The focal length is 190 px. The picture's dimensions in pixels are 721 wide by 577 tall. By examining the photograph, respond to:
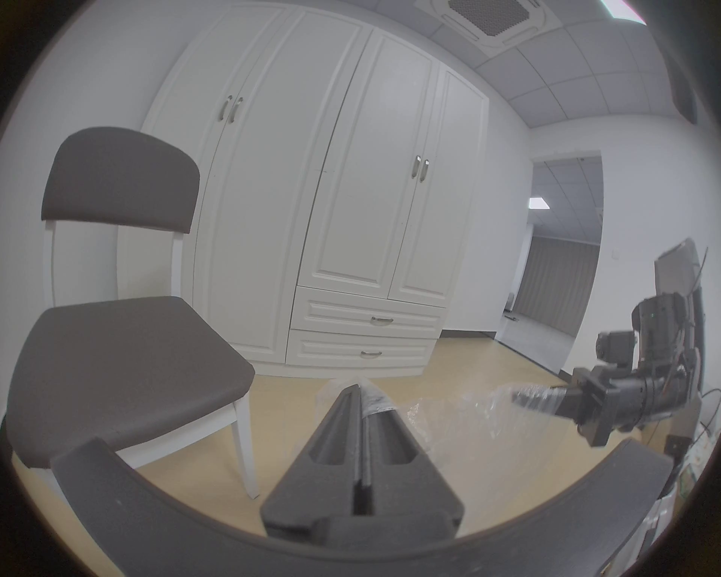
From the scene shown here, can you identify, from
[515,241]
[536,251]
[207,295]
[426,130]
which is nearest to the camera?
[207,295]

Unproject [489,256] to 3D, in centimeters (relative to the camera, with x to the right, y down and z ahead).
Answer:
(134.0, -34.3, 176.5)

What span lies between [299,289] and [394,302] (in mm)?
425

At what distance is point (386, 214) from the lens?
76.3cm

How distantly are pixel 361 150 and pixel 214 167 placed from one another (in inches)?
21.41

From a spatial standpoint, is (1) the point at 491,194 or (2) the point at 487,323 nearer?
(1) the point at 491,194

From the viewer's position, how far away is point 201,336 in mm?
271

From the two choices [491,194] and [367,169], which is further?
[491,194]

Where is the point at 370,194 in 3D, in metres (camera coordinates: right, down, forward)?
(0.044, -0.374, 0.721)

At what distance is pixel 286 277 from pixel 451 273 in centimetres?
79.6

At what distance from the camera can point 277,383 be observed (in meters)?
0.771

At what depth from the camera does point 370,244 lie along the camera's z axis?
778 mm

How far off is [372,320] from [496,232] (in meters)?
1.759

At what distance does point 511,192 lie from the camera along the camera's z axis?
165.9 centimetres

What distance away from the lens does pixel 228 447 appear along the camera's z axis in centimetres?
41.2

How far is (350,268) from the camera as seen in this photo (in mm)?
779

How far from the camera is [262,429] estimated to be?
52.7 cm

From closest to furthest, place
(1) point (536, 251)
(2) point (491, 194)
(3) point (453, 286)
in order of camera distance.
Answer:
1. (3) point (453, 286)
2. (2) point (491, 194)
3. (1) point (536, 251)

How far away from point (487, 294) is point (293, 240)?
206.7 cm

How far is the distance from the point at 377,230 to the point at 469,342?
1.752 meters

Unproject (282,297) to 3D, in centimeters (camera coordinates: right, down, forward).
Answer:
(-29.7, 3.2, 71.9)

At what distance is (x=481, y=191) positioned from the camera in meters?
1.524

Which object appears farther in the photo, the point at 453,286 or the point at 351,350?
the point at 453,286
